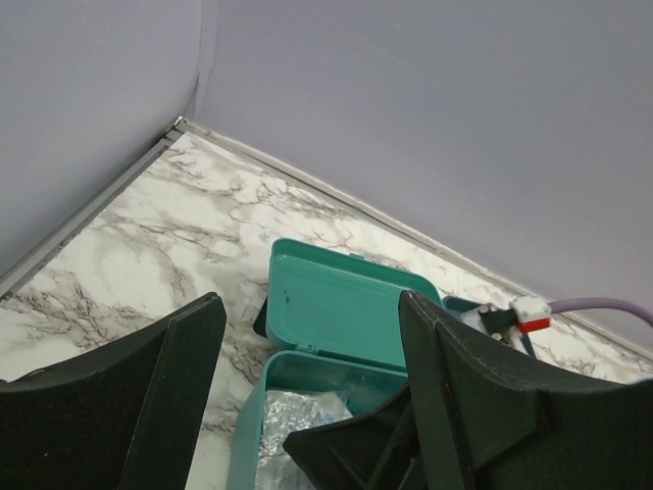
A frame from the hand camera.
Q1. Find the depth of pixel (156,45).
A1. 49.0 cm

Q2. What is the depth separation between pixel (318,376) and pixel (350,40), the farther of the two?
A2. 17.4 cm

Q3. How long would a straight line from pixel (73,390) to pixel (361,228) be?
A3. 61.3 cm

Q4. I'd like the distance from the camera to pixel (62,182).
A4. 44.4 cm

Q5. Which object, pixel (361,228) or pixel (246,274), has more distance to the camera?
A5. pixel (361,228)

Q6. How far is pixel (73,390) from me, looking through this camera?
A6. 6.3 cm

